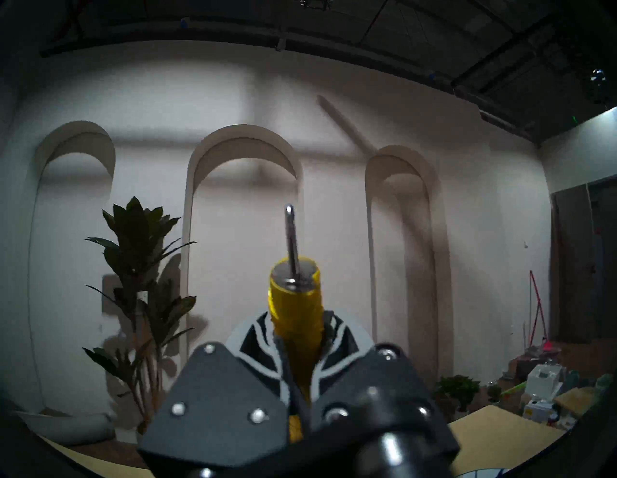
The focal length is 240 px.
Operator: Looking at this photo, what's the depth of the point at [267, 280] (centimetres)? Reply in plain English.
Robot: From where the picture was taken, the point at [267, 280] is about 171 cm away.
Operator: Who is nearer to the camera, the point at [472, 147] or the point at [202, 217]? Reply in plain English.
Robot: Between the point at [472, 147] and the point at [202, 217], the one more in the foreground is the point at [202, 217].
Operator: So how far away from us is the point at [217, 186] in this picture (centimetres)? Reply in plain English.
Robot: From the viewpoint of this photo, the point at [217, 186] is 172 cm away.
